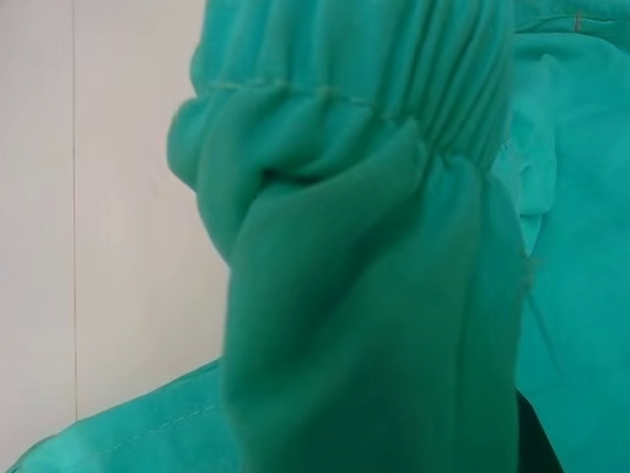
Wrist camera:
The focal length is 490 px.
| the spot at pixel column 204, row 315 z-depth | 24.4 cm |
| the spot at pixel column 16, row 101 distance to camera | 39.6 cm |
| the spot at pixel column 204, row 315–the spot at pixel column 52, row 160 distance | 18.9 cm |
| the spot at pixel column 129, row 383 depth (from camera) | 24.5 cm |
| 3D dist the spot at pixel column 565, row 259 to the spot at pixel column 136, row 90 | 29.1 cm |
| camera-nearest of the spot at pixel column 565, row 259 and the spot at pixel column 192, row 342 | the spot at pixel column 565, row 259 |
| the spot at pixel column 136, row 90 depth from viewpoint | 33.8 cm |
